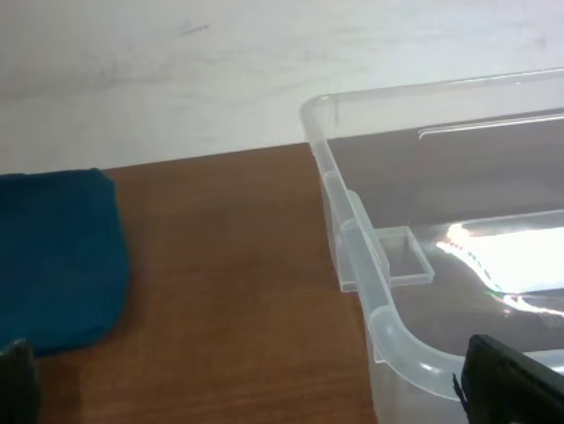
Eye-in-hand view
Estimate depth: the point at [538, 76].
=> The depth is 35.6 centimeters.
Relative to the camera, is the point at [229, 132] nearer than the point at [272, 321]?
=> no
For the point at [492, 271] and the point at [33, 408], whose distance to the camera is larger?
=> Probably the point at [492, 271].
